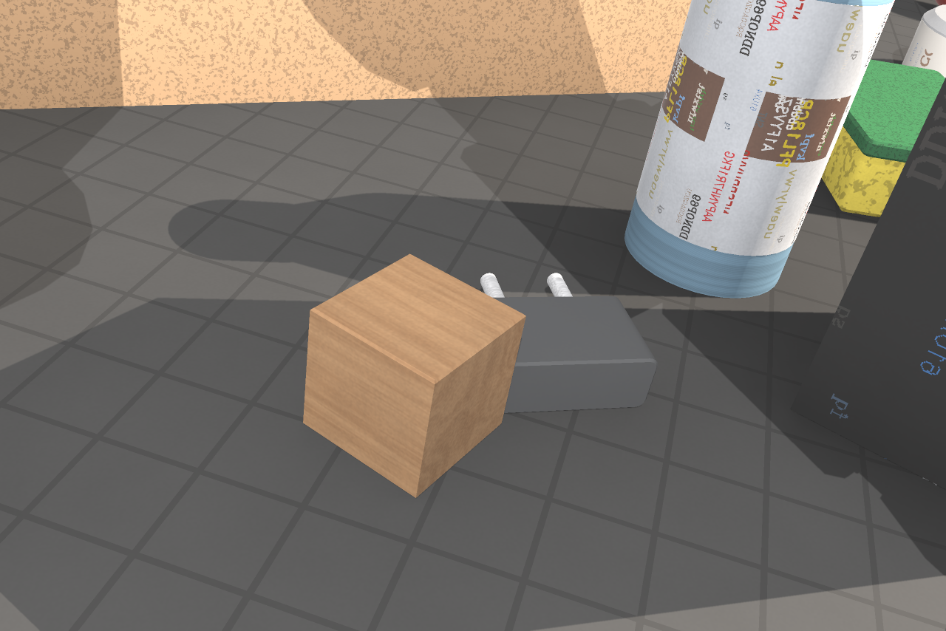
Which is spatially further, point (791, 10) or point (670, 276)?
point (670, 276)

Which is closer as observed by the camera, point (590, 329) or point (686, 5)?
point (590, 329)

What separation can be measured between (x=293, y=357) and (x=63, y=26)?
15.2cm

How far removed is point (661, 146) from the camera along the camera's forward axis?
0.264 meters

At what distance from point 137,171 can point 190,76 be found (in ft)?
0.177

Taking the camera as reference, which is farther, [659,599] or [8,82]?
[8,82]

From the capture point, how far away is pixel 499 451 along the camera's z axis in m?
0.204

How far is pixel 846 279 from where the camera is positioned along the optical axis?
29.2 centimetres

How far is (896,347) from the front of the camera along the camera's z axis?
20.8cm

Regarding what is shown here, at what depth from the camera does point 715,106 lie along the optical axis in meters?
0.243

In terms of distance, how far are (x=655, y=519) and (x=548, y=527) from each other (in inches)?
0.94

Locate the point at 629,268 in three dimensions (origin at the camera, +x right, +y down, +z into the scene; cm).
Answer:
(4.7, -1.4, 27.7)

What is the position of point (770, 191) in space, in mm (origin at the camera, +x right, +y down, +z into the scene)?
(82, -34, 251)

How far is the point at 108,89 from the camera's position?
12.13 inches

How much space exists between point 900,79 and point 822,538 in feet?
0.830

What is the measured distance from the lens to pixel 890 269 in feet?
0.663

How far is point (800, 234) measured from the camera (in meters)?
0.313
